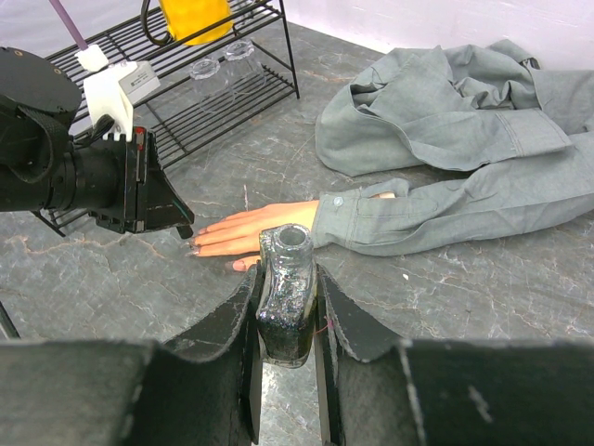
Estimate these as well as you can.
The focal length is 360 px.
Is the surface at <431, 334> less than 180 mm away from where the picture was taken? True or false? False.
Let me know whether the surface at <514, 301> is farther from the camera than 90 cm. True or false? False.
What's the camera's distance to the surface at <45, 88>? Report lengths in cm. It's about 23.0 cm away.
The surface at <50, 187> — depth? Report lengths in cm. I'd say 27.6 cm.
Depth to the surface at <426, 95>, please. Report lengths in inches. I'd estimate 18.5 in.
